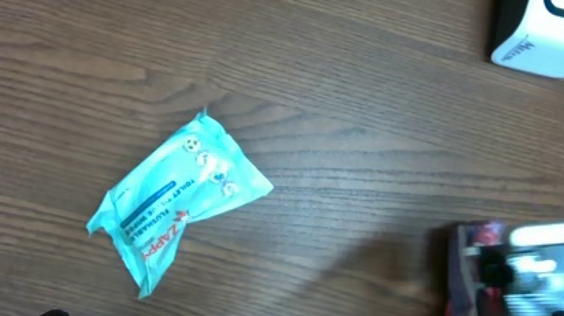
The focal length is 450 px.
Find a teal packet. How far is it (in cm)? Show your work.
Pixel: (196, 178)
Edge pixels: (118, 250), (239, 148)
Size in pixels = sqrt((239 - 118)^2 + (250 - 148)^2) = 158 px
Actual size: about 11.8 cm
Distance from the camera = focal length * actual size / size in pixels = 450 * 11.8 / 158 = 33.6 cm
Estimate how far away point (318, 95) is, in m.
0.38
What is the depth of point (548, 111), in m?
0.41
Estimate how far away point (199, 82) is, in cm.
36.2
